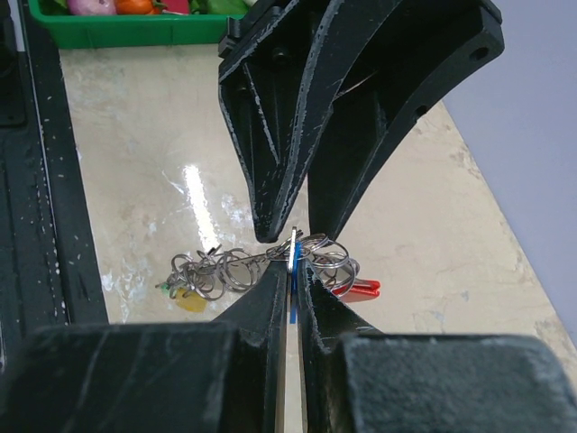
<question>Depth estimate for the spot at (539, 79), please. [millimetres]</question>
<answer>594 millimetres</answer>
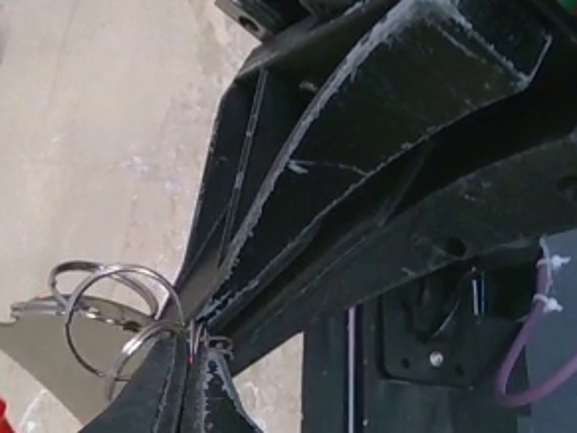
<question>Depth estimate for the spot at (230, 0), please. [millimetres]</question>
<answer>190 millimetres</answer>
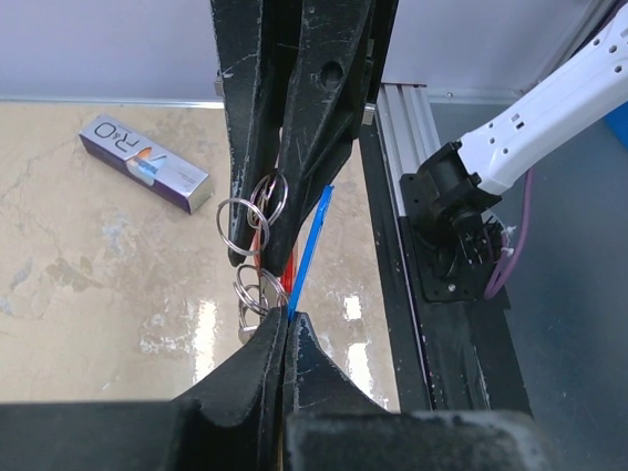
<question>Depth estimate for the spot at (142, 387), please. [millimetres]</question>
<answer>465 millimetres</answer>
